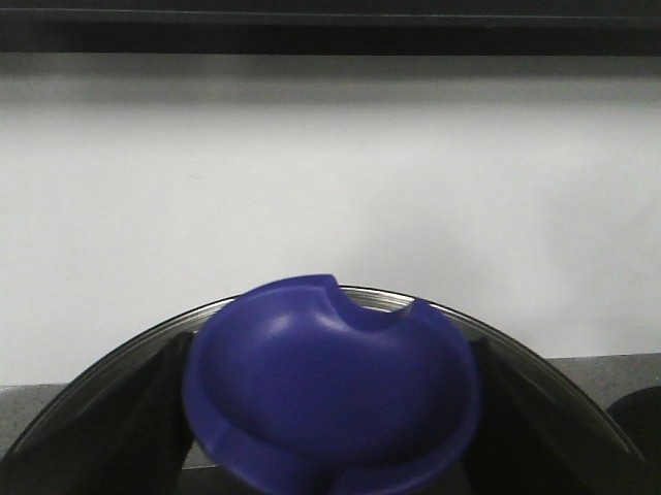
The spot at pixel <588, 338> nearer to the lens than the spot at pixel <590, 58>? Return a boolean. false
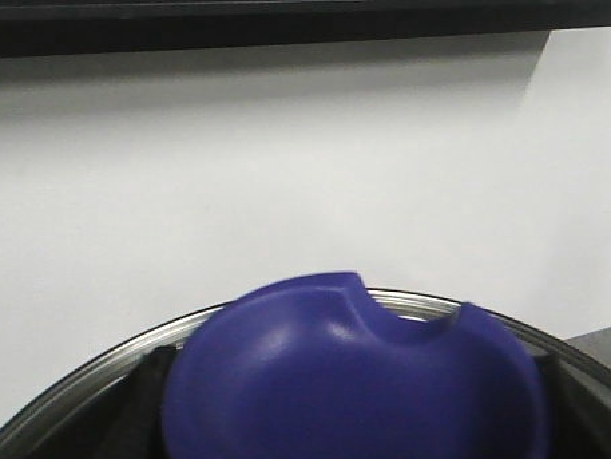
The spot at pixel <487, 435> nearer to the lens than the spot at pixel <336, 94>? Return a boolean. true
